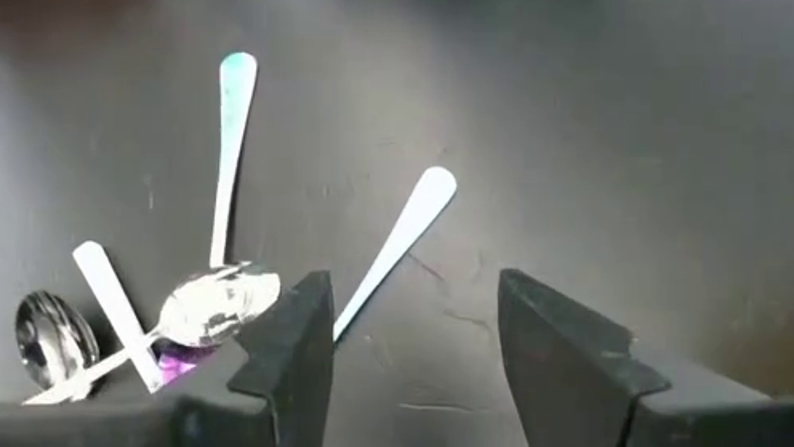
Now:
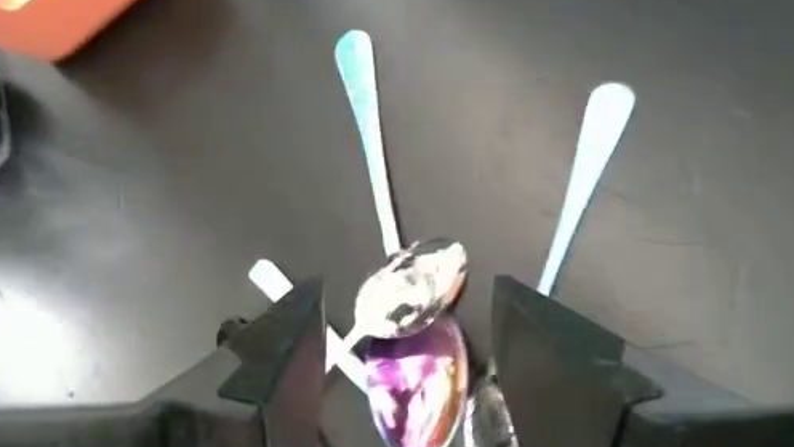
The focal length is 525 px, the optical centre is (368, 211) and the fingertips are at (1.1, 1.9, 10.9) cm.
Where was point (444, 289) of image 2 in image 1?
[256, 309]
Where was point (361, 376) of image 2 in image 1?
[150, 376]
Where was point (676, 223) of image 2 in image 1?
[457, 301]
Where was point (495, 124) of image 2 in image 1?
[341, 172]
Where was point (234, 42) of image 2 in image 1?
[142, 17]
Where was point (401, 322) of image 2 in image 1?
[210, 331]
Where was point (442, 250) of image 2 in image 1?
[266, 274]
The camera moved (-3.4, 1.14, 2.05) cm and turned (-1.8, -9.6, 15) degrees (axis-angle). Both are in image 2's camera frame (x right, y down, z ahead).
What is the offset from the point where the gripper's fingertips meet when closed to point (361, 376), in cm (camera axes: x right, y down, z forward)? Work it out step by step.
In image 1: (150, 376)
Lens distortion: small
Corrected for the turn = (150, 376) rotated by (1.8, 9.6, -15) degrees = (292, 388)
Parallax in x = 292 - 361 = -69 px
Pixels from centre = 292 - 368 = -76 px
Depth = (focal length * move right - pixels from centre * move ahead) / parallax = (525 * (-3.4) - (-76) * 2.05) / (-69) = (-1785 - (-155.8)) / (-69) = -1629.2 / (-69) = 23.6 cm
Right of the camera = (x - centre x) * depth / focal length = (361 - 368) * 23.6 / 525 = -0.3 cm
Down from the camera = (y - centre y) * depth / focal length = (376 - 211) * 23.6 / 525 = 7.4 cm
Offset = (right, down, depth) - fingertips = (-0.3, 7.4, 23.6) - (1.1, 1.9, 10.9) = (-1.4, 5.5, 12.7) cm
Between the fingers? no
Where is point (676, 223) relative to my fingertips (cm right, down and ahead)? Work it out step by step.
In image 1: (457, 301)
Lens distortion: small
Corrected for the turn = (457, 301) rotated by (1.8, 9.6, -15) degrees = (569, 249)
Parallax in x = 569 - 676 = -107 px
Pixels from centre = 569 - 368 = 201 px
Depth = (focal length * move right - pixels from centre * move ahead) / parallax = (525 * (-3.4) - 201 * 2.05) / (-107) = (-1785 - 412.05) / (-107) = -2197.05 / (-107) = 20.5 cm
Right of the camera = (x - centre x) * depth / focal length = (676 - 368) * 20.5 / 525 = 12.0 cm
Down from the camera = (y - centre y) * depth / focal length = (223 - 211) * 20.5 / 525 = 0.5 cm
Offset = (right, down, depth) - fingertips = (12.0, 0.5, 20.5) - (1.1, 1.9, 10.9) = (10.9, -1.4, 9.6) cm
Between the fingers? no
